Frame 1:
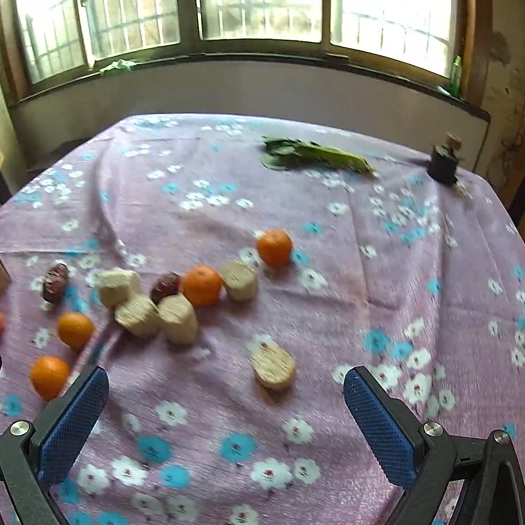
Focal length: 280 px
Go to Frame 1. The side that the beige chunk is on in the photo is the left.
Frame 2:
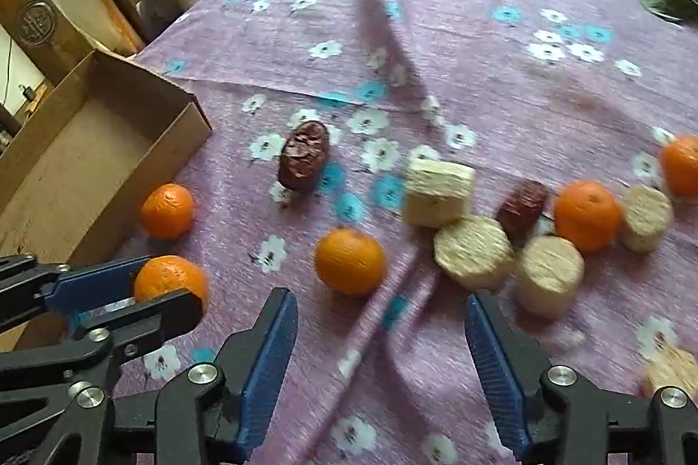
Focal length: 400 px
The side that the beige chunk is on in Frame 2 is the right.
